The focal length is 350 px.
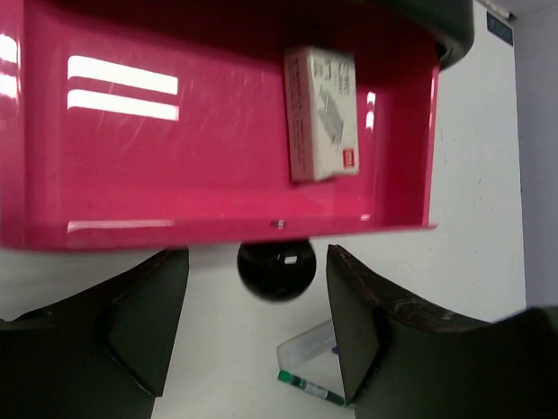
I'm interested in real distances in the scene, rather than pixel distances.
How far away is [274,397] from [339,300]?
0.233 metres

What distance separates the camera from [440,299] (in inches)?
18.86

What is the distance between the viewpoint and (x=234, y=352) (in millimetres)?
287

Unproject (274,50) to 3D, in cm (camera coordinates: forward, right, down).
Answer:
(15.4, -0.2, -6.9)

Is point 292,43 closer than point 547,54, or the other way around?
point 292,43

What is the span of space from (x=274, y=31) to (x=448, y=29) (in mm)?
70

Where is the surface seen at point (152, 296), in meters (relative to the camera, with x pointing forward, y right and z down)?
(0.103, -0.038, 0.026)

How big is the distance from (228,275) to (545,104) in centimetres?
70.9

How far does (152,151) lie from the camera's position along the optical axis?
0.128 metres

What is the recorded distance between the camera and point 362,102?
191mm

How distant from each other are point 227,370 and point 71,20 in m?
0.258

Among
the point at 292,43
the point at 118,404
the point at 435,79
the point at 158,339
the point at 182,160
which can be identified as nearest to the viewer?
the point at 118,404

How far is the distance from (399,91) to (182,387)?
0.816ft

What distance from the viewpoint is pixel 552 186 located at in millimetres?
662

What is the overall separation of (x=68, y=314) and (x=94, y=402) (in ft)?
0.063

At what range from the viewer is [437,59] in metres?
0.173

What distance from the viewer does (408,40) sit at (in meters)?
0.173

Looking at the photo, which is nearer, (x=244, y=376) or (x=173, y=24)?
(x=173, y=24)

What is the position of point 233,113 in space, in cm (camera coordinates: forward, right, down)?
(14.6, -1.9, -4.0)

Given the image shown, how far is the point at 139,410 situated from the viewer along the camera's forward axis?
3.70 inches

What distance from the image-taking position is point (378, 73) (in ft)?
0.616

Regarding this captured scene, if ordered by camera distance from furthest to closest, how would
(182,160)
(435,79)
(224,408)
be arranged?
(224,408), (435,79), (182,160)

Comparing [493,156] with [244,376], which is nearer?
[244,376]
